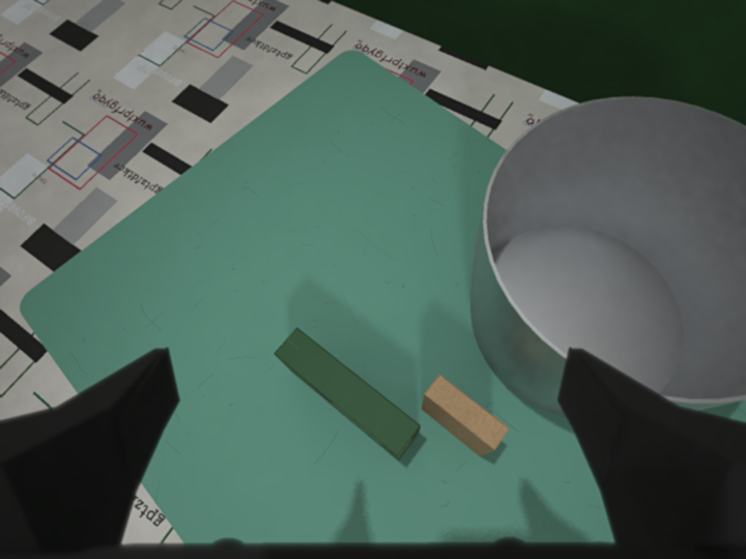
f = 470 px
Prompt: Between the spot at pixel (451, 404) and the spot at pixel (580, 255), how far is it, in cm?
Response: 18.3 cm

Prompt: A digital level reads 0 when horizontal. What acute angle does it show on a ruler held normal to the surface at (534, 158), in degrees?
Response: 2 deg

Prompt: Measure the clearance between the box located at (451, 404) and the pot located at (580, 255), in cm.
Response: 3.0 cm

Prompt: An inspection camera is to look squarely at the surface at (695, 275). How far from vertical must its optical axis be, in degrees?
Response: 84 deg

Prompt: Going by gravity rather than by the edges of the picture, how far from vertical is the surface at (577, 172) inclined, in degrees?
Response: 4 deg

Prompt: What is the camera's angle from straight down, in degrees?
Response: 24 deg

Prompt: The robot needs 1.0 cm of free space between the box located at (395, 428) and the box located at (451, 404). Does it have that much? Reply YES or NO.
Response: YES

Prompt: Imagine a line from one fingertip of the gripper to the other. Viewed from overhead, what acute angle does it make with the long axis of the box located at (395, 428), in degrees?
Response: 39 deg

